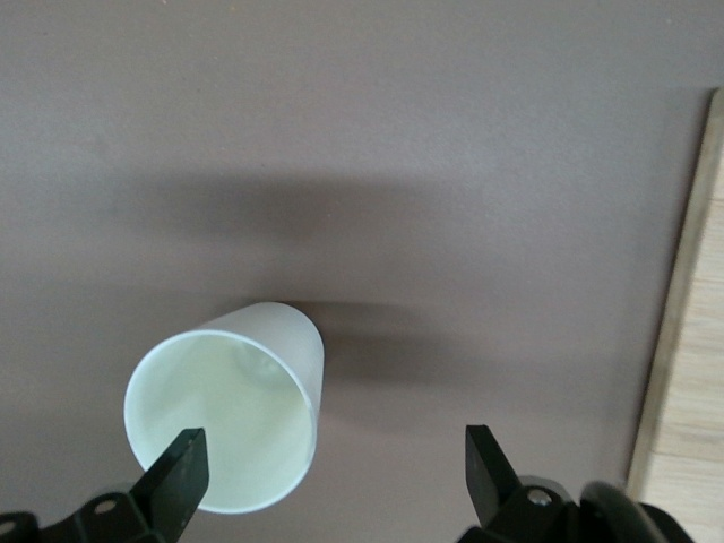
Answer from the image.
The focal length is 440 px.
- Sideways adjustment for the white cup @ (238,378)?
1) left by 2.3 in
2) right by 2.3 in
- 1
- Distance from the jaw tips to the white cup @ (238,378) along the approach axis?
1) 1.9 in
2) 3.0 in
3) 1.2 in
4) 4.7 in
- 2
